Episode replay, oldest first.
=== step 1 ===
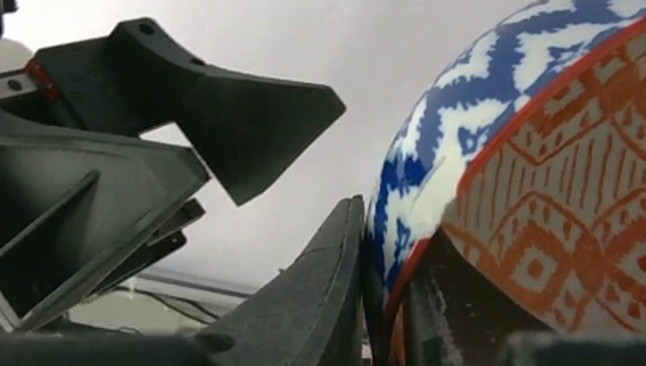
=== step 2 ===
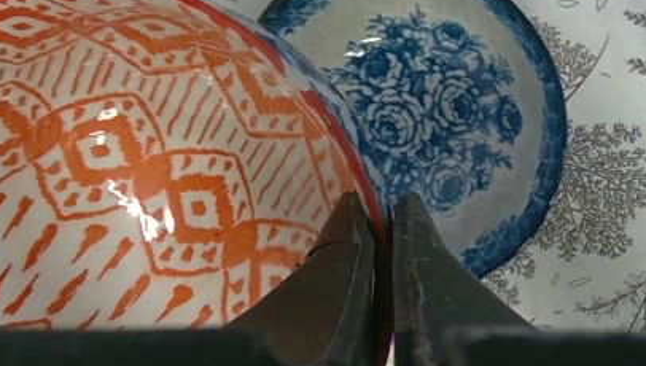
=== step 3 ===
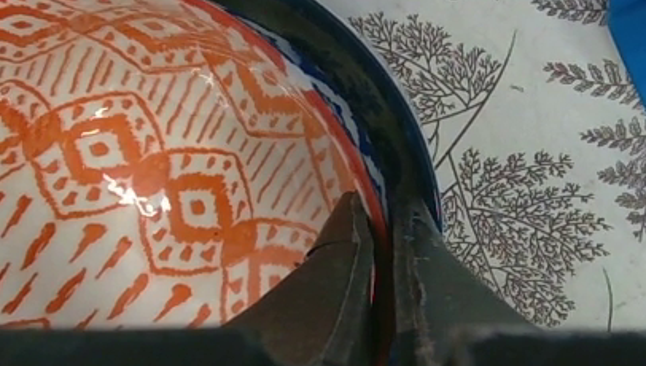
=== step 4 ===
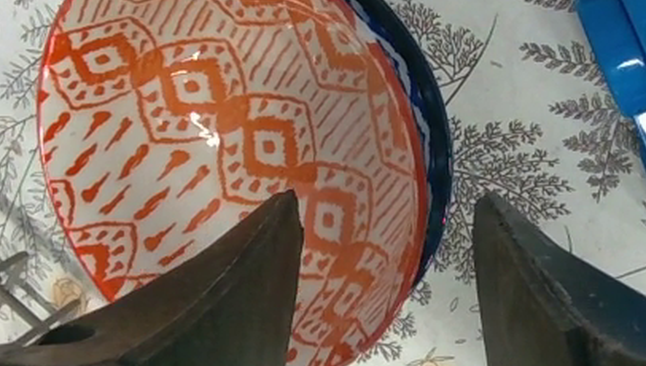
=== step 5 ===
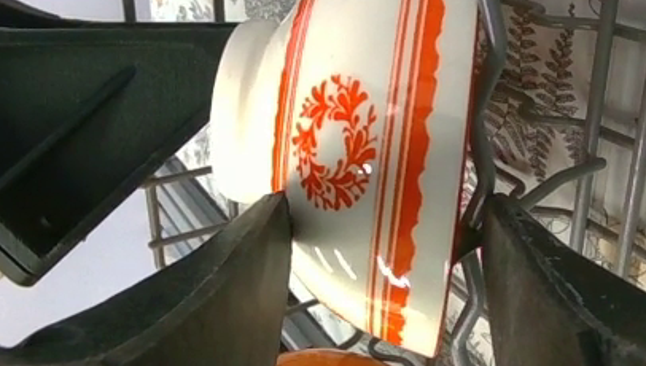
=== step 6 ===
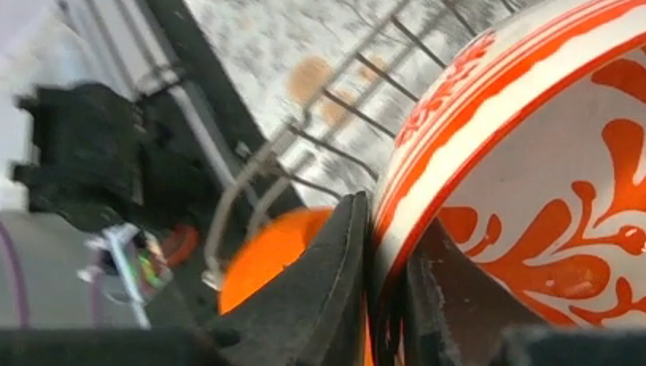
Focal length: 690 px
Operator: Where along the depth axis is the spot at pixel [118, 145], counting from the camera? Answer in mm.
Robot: Approx. 461 mm.
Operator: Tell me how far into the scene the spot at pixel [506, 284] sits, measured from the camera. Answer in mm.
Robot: Approx. 92 mm.
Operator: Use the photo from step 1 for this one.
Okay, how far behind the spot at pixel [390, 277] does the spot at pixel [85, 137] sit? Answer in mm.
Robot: Approx. 110 mm.
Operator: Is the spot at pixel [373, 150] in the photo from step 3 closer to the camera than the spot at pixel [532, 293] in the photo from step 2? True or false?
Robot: True.
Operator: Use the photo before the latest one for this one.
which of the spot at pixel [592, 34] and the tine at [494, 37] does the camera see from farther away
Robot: The spot at pixel [592, 34].
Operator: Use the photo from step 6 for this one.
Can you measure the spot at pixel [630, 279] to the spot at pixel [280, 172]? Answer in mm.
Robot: Approx. 330 mm.
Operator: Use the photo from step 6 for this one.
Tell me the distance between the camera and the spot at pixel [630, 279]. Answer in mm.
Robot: Approx. 177 mm.
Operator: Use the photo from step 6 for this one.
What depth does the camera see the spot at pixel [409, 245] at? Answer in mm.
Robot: Approx. 109 mm.
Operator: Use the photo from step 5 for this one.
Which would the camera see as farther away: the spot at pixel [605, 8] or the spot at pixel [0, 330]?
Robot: The spot at pixel [0, 330].
